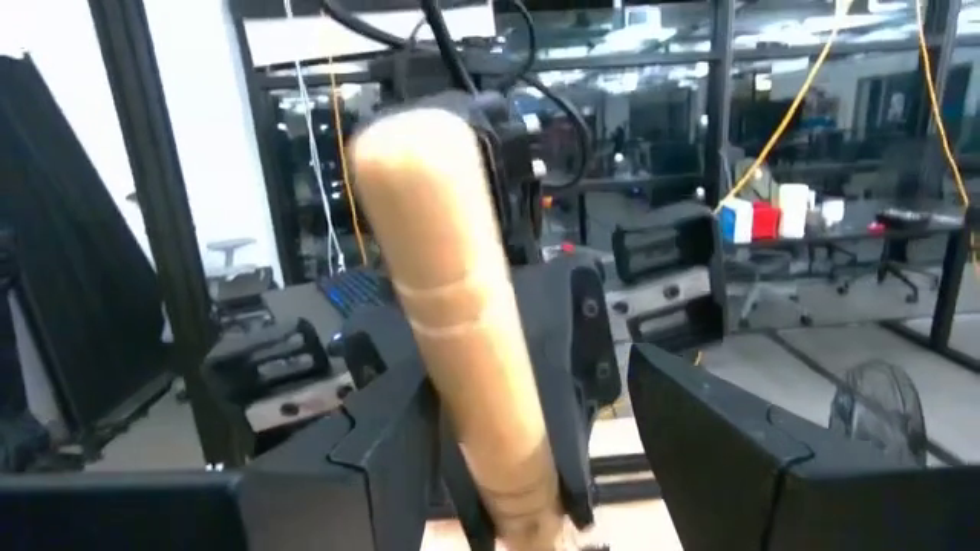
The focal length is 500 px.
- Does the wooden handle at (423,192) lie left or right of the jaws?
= left
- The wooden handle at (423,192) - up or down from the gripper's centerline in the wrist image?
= up
